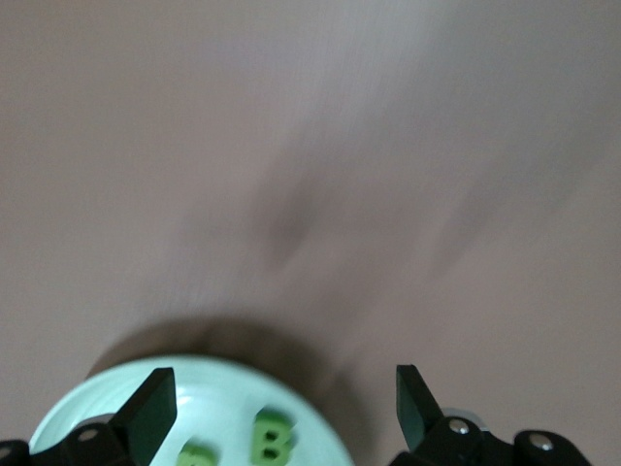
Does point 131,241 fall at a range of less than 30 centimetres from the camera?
Yes
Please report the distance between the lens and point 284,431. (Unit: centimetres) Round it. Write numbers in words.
Twenty-four centimetres
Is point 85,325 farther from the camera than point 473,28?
Yes
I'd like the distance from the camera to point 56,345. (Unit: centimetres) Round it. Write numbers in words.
Twenty-four centimetres
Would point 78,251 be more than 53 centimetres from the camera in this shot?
No
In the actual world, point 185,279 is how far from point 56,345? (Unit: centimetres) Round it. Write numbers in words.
Ten centimetres
